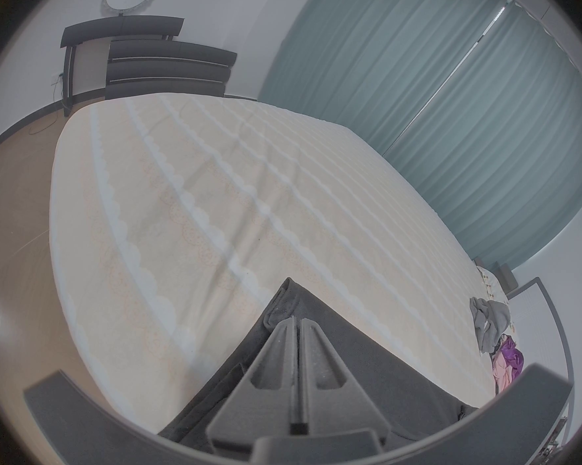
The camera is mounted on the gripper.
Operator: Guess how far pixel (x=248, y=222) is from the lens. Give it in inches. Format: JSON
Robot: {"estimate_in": 7.6}
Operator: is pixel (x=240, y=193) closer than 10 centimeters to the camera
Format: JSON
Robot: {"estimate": false}
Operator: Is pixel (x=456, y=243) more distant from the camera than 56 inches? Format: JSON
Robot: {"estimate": false}
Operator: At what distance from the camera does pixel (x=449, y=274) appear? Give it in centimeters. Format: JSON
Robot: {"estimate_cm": 41.9}
